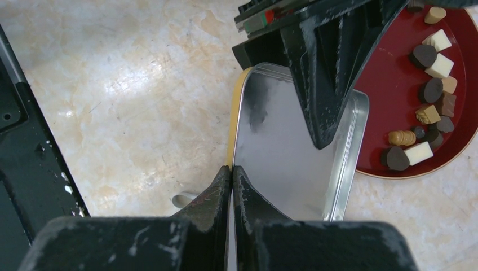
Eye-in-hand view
Any idea how wide the chocolate at [430, 92] is? I need it in inches. Format: JSON
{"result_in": 1}

How far from the camera would you say the chocolate at [430, 92] is? I need it in inches. Format: JSON
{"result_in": 13}

Taking depth into account, what's the distance between the red plate at [390, 80] and the chocolate at [430, 92]? I need it in inches. Format: JSON
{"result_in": 2}

